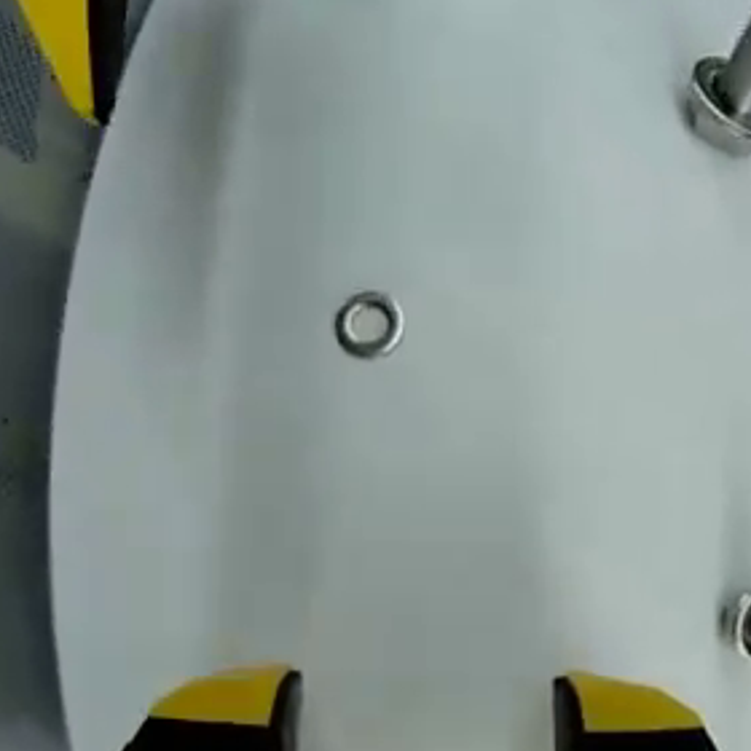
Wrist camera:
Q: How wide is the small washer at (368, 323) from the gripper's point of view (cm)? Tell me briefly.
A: Maybe 1.9 cm.
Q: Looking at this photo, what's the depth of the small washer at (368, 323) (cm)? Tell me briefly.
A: I'd estimate 16.0 cm.
